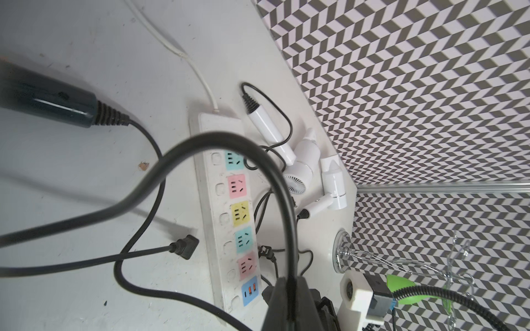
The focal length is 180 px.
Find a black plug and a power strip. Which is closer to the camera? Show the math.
Black plug: pixel (185, 246), depth ≈ 24.2 cm
Power strip: pixel (223, 181), depth ≈ 29.1 cm
Comparison: 24.2 < 29.1
Closer to the camera: black plug
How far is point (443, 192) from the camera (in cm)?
76.9
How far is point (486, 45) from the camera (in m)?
0.360
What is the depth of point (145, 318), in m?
0.228
